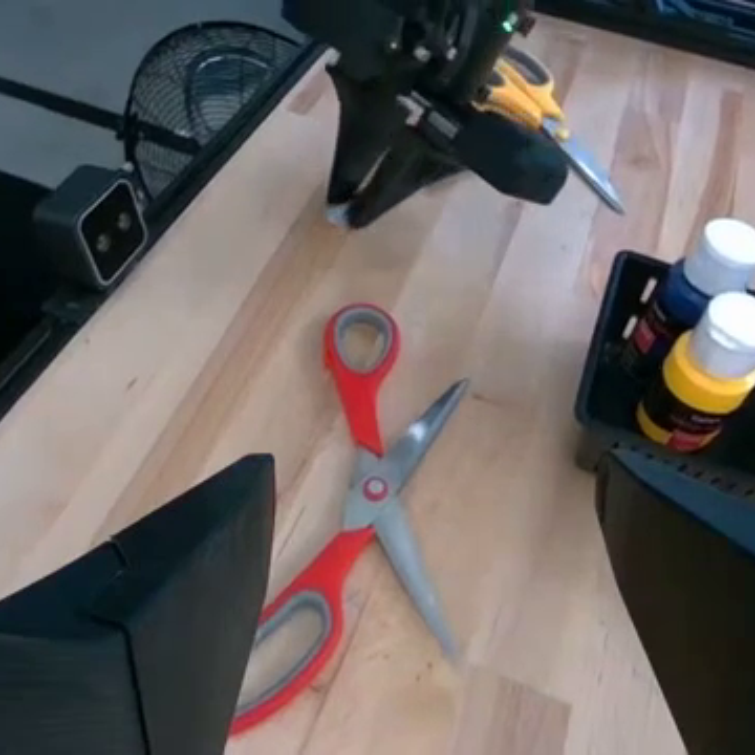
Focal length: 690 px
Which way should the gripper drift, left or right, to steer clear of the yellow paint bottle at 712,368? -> left
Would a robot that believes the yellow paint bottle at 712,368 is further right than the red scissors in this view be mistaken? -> no
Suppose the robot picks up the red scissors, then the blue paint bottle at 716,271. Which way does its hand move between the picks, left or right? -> right
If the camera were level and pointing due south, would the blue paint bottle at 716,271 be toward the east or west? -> west
